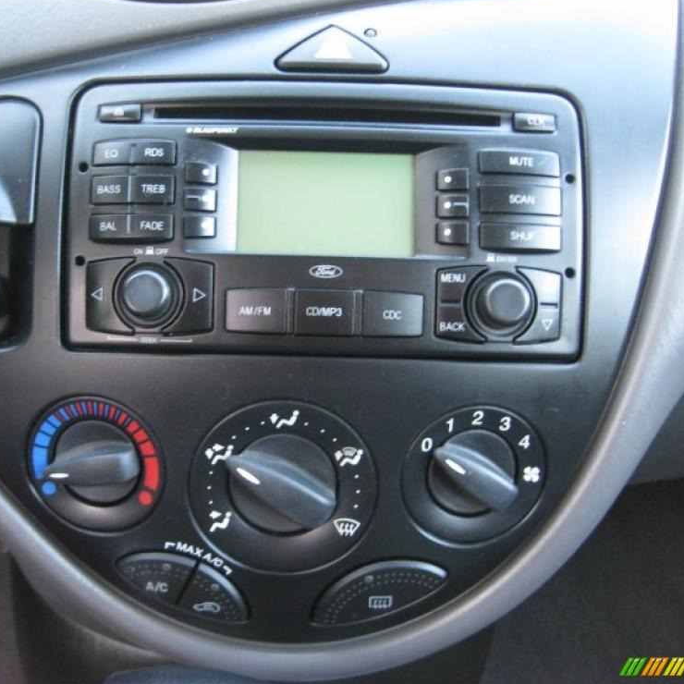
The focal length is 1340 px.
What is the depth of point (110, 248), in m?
0.47
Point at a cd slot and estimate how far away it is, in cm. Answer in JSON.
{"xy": [326, 114], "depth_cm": 47.8}
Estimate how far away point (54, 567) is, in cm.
50.0
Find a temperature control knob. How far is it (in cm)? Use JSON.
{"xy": [95, 464], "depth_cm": 47.4}
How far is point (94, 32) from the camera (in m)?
0.48
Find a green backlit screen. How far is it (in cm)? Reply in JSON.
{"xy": [325, 203], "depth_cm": 47.4}
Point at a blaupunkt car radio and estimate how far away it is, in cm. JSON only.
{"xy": [325, 218], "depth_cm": 47.3}
